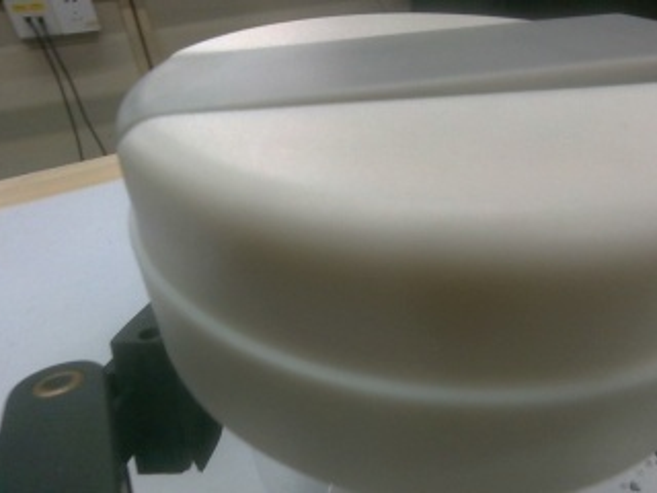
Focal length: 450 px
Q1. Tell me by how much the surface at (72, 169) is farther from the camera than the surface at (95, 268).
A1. 5.8 in.

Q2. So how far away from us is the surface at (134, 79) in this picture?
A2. 50.2 in.

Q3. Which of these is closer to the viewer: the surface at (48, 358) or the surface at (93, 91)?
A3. The surface at (48, 358).

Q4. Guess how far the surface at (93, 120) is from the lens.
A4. 50.0 in.

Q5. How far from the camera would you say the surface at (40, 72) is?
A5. 45.3 in.

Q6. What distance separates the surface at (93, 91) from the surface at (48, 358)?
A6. 49.4 in.

